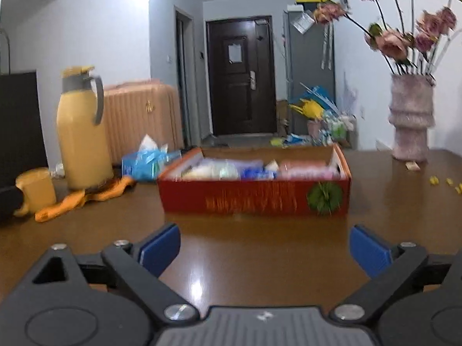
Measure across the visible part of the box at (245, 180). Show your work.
Physical size ~ 31.8 cm
Edge pixels: (157, 180), (351, 180)
Size in pixels = 351 - 157 = 194 px
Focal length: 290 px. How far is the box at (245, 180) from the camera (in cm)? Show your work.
Depth = focal length * physical size / size in pixels = 290 * 31.8 / 194 = 47.5 cm
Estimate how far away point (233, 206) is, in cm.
46.8
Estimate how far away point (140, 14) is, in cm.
260.4
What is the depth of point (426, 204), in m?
0.47
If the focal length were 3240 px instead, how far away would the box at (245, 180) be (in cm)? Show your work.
Depth = focal length * physical size / size in pixels = 3240 * 31.8 / 194 = 531.1 cm
